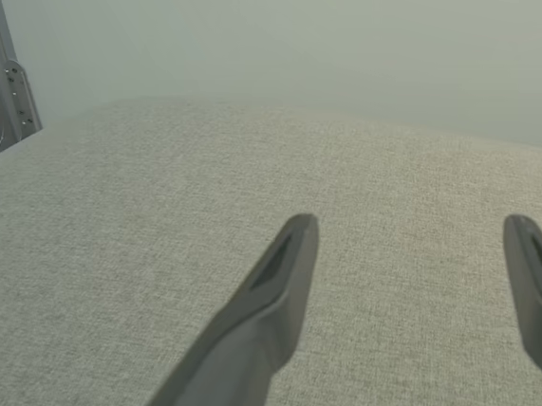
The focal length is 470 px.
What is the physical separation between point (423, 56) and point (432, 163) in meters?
0.357

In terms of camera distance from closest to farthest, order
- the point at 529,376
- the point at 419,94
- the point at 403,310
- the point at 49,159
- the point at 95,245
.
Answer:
1. the point at 529,376
2. the point at 403,310
3. the point at 95,245
4. the point at 49,159
5. the point at 419,94

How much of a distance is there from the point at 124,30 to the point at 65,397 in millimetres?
646

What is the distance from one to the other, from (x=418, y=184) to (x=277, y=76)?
1.470 ft

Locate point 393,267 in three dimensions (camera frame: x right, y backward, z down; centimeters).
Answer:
(6.5, -24.5, 3.6)

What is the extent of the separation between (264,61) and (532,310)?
0.671 metres

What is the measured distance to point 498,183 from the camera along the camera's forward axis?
31.1 cm

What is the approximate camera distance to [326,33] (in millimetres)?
658

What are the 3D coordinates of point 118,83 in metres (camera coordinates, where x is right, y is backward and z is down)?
(-0.229, -0.799, -0.184)

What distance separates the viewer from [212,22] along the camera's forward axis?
700mm

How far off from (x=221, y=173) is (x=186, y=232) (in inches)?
2.55

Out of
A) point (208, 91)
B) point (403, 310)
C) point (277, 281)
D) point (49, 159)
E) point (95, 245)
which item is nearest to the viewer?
point (277, 281)

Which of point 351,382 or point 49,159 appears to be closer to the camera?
point 351,382

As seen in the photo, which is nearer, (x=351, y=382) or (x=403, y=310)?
(x=351, y=382)

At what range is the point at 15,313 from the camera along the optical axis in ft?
0.785

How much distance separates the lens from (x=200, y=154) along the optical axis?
0.352 meters

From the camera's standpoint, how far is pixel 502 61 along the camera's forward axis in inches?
23.54

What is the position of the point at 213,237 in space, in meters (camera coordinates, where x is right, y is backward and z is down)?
(-0.030, -0.273, 0.020)

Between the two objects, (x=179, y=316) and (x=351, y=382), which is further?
(x=179, y=316)

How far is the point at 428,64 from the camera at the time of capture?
635mm

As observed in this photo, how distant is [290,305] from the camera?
0.091 metres

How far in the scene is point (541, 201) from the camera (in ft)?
0.952

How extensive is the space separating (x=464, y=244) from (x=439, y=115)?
1.518 feet
